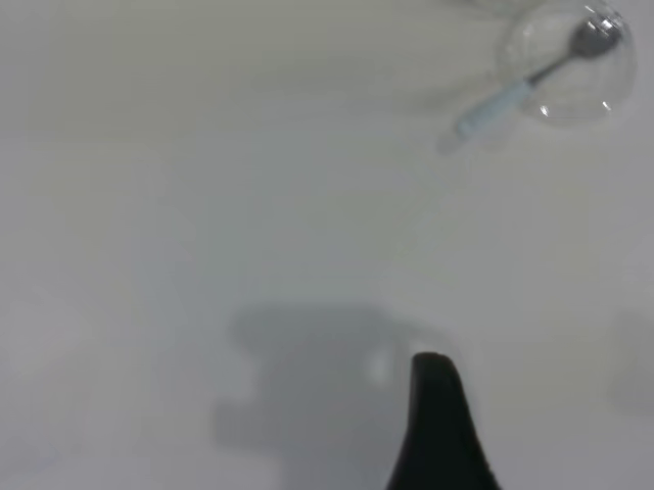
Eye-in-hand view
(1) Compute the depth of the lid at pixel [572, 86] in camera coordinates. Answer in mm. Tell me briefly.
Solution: Somewhere near 425 millimeters.
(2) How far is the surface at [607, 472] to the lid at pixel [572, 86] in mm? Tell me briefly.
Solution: 250 millimeters
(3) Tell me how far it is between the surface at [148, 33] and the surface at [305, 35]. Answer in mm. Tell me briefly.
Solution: About 110 millimeters, straight-line.
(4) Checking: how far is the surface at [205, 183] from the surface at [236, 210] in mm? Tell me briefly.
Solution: Best guess: 29 millimeters.
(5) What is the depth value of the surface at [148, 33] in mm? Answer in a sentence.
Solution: The depth is 442 millimeters.
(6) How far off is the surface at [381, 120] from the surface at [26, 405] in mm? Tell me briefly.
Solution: 299 millimeters
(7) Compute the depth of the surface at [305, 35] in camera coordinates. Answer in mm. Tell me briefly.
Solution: 438 millimeters from the camera.
